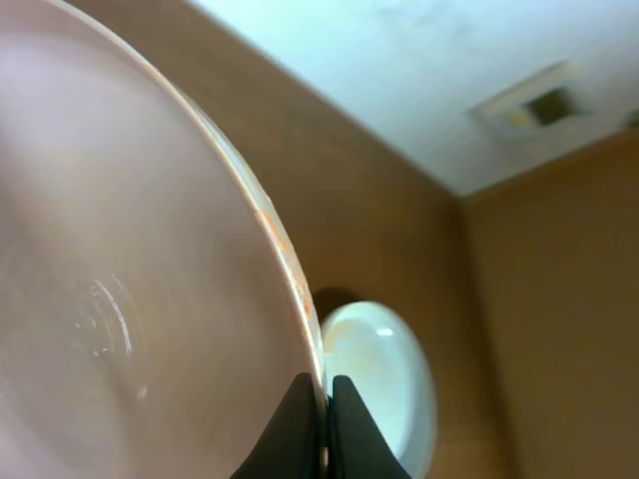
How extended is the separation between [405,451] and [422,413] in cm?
6.1

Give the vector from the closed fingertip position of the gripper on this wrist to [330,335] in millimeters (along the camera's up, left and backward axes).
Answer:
(-64, -12, -346)

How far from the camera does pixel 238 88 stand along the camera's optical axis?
491 millimetres

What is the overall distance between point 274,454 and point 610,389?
771 mm

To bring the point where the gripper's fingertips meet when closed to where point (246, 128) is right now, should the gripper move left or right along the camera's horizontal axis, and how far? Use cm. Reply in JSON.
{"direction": "left", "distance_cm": 8.0}

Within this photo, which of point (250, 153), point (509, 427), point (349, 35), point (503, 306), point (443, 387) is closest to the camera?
point (250, 153)

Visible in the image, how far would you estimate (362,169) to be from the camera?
65.3cm

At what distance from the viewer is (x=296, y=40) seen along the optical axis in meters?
0.541

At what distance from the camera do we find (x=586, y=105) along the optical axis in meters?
0.709

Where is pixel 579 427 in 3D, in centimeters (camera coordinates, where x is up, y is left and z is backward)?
(-29.2, -40.3, -66.2)

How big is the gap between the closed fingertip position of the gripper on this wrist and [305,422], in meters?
0.025

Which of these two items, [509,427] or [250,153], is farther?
[509,427]

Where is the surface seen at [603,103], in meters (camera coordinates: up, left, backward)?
(0.227, -0.472, -0.708)

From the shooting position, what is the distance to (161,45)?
0.421 m

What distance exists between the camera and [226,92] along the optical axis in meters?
0.473

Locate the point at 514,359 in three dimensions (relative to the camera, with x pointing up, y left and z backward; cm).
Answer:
(-21.0, -34.1, -75.0)

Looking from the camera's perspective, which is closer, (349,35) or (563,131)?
(349,35)

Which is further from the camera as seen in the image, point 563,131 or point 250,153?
point 563,131

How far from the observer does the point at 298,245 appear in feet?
1.542

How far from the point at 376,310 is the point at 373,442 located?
0.442 m

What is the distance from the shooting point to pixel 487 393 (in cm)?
70.1

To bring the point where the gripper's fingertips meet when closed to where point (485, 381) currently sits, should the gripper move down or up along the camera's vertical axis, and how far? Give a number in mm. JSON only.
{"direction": "down", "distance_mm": 199}

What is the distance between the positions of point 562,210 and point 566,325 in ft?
0.681

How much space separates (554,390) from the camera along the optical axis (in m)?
0.698

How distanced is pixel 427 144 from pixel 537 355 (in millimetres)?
412

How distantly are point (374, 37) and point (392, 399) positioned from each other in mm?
446

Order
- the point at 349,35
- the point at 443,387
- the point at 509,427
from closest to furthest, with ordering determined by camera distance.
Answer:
the point at 349,35
the point at 443,387
the point at 509,427
